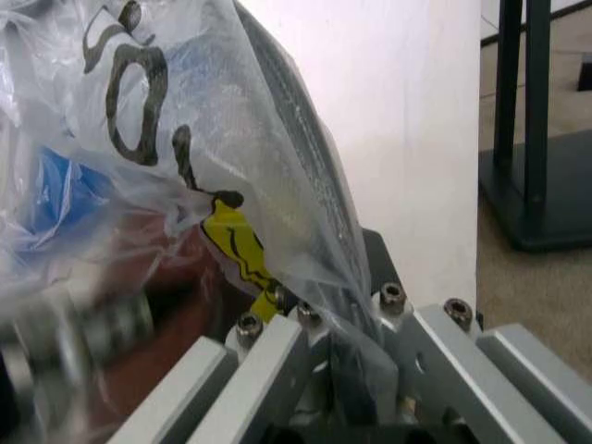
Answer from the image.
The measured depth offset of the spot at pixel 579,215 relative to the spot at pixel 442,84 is 249 mm.
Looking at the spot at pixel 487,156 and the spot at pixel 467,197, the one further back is the spot at pixel 487,156.
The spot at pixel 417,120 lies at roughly 451 mm from the camera.
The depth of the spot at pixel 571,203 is 723 mm.
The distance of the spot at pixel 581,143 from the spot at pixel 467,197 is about 698 mm.
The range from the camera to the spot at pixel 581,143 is 885 mm.
